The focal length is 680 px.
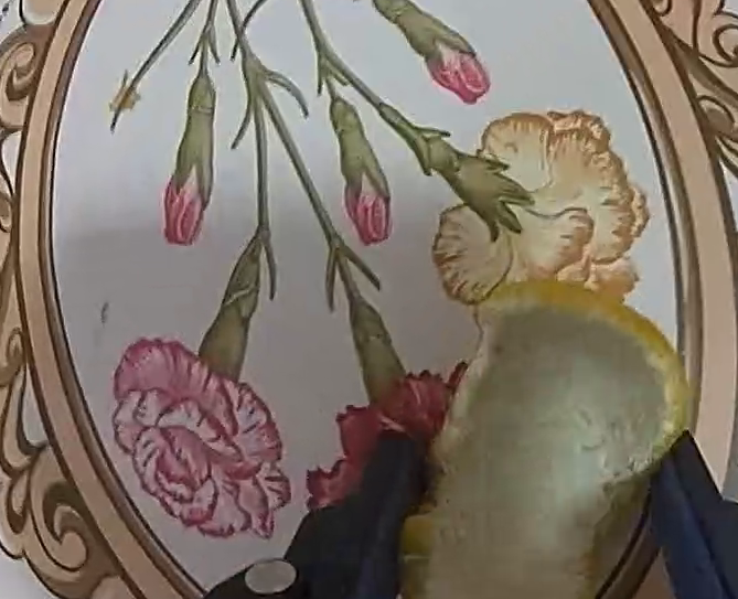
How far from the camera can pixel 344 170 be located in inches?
4.77

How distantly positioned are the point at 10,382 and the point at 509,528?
0.328 feet

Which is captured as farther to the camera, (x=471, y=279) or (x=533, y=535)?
(x=471, y=279)

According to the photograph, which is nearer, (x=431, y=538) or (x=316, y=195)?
(x=431, y=538)

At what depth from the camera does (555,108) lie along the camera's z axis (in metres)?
0.113

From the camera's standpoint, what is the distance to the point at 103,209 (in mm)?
126

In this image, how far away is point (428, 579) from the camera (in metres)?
0.097

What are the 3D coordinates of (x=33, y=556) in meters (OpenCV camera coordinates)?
(-0.070, 0.050, 0.117)

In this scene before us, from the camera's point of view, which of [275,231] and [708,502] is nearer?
[708,502]

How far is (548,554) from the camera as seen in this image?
0.307 ft

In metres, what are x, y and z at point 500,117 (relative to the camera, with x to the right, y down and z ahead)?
(0.023, -0.032, 0.115)

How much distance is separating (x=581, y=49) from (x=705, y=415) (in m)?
0.069

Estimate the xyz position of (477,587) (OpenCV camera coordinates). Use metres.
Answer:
(0.015, 0.044, 0.095)

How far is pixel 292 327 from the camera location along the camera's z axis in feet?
0.388

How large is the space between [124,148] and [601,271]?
0.095 meters

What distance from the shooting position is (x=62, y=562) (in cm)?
11.6

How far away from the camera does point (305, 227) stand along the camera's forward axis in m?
0.121

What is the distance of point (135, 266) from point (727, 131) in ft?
0.366

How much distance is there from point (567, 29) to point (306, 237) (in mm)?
61

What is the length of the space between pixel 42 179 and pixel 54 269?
2.0cm

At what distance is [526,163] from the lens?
4.48 inches
